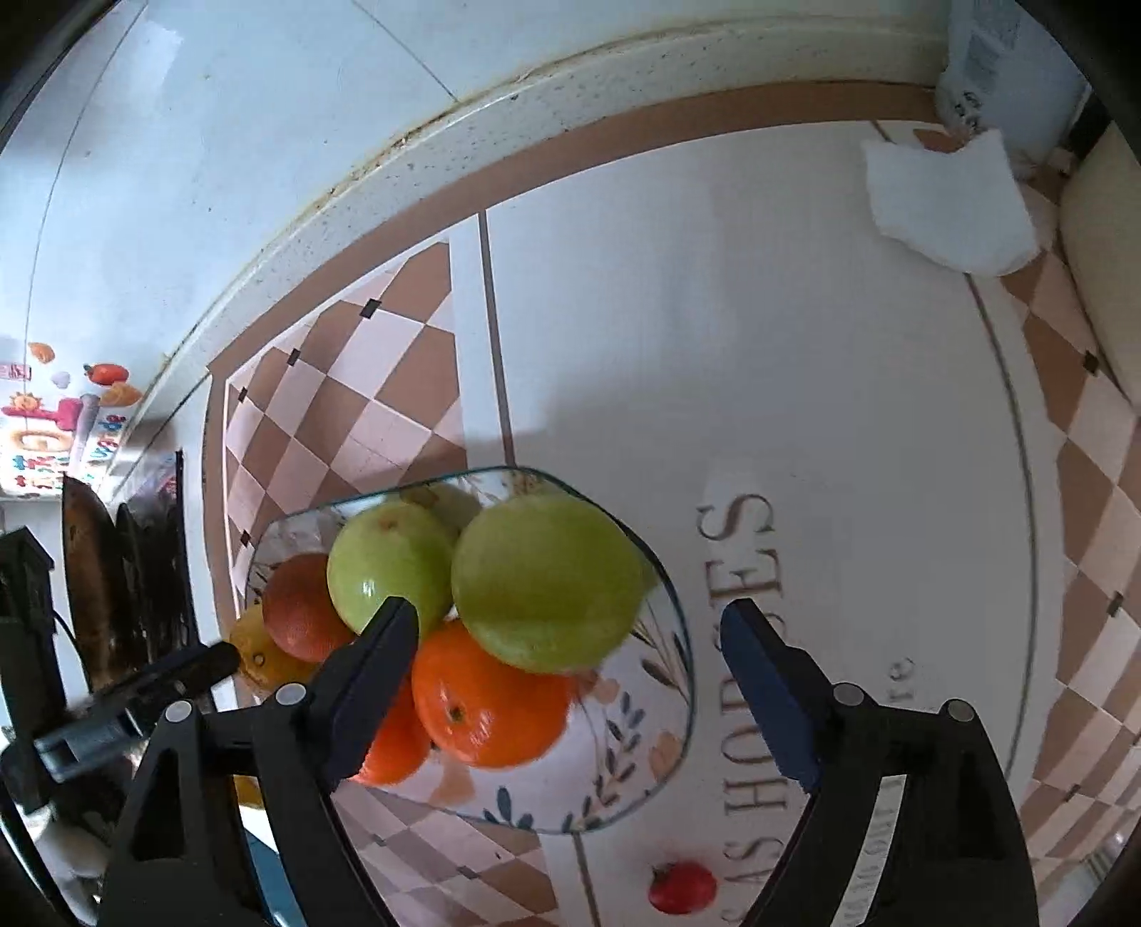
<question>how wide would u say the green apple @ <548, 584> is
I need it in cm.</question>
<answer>6</answer>
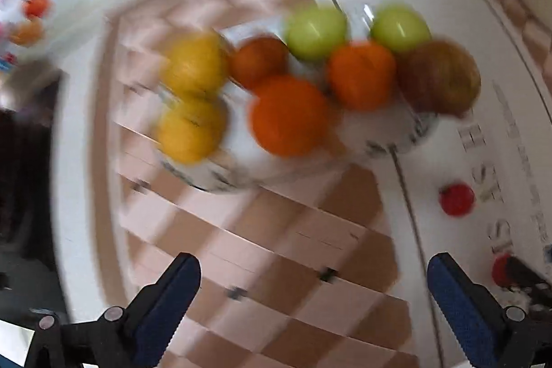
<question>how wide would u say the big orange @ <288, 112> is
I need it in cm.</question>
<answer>6</answer>
